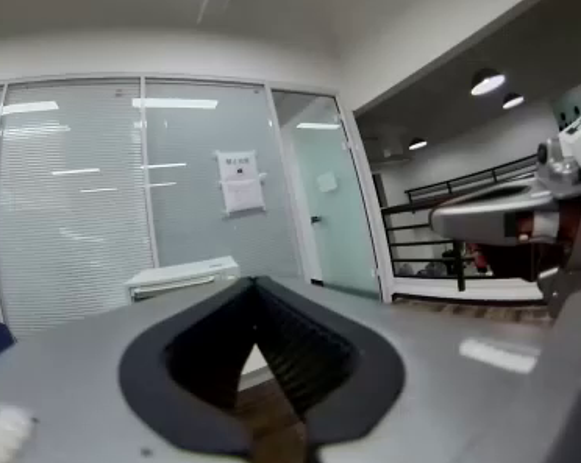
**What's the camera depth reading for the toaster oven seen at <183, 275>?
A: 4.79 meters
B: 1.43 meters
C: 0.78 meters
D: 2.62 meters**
C

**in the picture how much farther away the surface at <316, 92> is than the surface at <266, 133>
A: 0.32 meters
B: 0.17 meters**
A

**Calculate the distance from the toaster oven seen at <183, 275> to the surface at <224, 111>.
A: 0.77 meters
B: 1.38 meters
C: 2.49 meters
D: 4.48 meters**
B

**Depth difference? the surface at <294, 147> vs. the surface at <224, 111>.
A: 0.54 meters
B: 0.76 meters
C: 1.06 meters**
C

